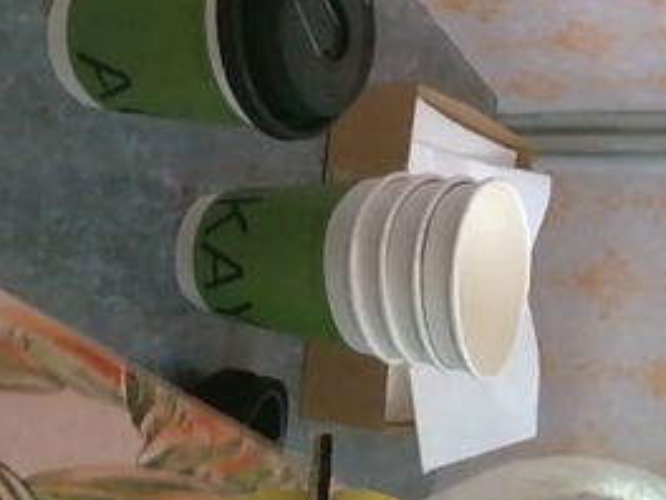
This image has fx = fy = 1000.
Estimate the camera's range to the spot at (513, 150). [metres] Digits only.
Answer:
0.722
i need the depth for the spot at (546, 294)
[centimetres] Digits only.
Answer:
84.7
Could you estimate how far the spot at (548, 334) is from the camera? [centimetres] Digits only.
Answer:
83.5
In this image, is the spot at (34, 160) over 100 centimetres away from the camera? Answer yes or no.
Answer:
no
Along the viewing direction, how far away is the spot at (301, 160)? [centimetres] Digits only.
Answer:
58.6
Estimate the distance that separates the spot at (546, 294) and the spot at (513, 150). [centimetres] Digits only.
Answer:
17.3
